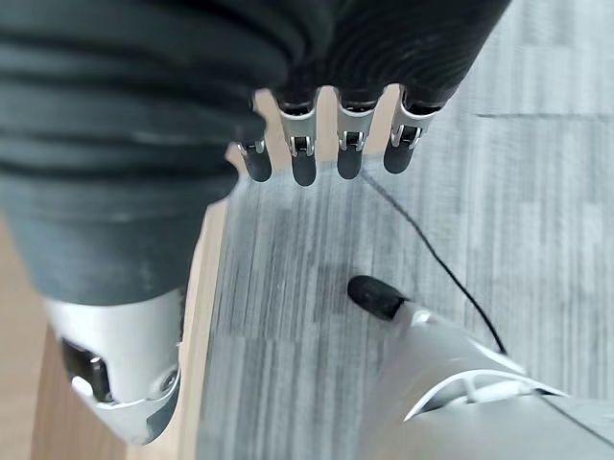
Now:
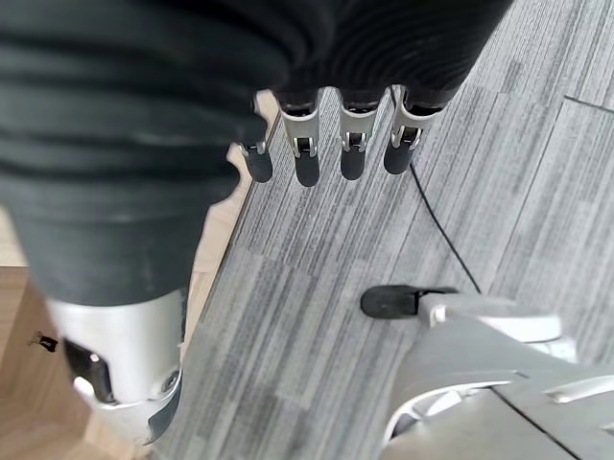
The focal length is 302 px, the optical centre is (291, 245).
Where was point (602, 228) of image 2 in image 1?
[550, 222]
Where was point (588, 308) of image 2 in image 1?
[566, 301]
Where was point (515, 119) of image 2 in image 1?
[436, 147]
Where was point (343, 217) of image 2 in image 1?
[310, 275]
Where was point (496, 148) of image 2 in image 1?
[427, 176]
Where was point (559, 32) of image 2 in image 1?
hidden
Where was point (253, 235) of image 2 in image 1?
[233, 314]
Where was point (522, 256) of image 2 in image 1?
[485, 268]
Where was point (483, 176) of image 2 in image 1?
[424, 205]
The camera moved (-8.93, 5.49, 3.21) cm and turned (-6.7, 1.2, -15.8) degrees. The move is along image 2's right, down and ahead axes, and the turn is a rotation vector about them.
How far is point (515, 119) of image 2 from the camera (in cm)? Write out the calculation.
Same point in image 1: (436, 147)
Lens distortion: small
Without the rotation = (436, 147) rotated by (6.7, -1.2, 15.8) degrees = (460, 153)
Disparity in x = 460 - 515 = -55 px
Pixels from centre = 460 - 291 = 169 px
Depth = (focal length · move right - pixels from centre · move ahead) / disparity = (302 · (-8.93) - 169 · 3.21) / (-55) = (-2696.86 - 542.49) / (-55) = -3239.35 / (-55) = 58.9 cm
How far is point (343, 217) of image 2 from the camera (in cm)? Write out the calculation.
Same point in image 1: (310, 275)
Lens distortion: small
Without the rotation = (310, 275) rotated by (6.7, -1.2, 15.8) degrees = (300, 243)
Disparity in x = 300 - 343 = -43 px
Pixels from centre = 300 - 291 = 9 px
Depth = (focal length · move right - pixels from centre · move ahead) / disparity = (302 · (-8.93) - 9 · 3.21) / (-43) = (-2696.86 - 28.89) / (-43) = -2725.75 / (-43) = 63.4 cm
